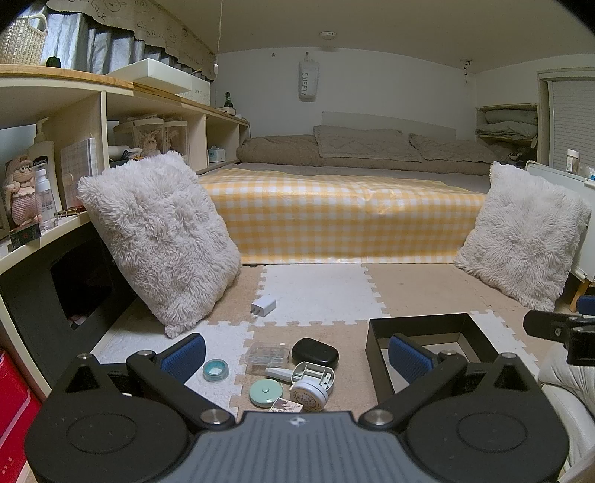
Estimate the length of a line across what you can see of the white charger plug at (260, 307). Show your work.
Actual size ≈ 5.8 cm
Opposite edges: (252, 313), (274, 298)
Apparent size = √((274 − 252)² + (313 − 298)²) = 27 px
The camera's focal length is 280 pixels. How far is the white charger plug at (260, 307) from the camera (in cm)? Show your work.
Distance = focal length × actual size / apparent size = 280 × 5.8 / 27 = 60.1 cm
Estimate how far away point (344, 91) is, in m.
1.811
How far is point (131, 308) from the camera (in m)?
0.595
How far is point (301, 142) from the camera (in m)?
1.776
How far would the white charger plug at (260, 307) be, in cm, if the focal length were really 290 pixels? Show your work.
Distance = focal length × actual size / apparent size = 290 × 5.8 / 27 = 62.3 cm
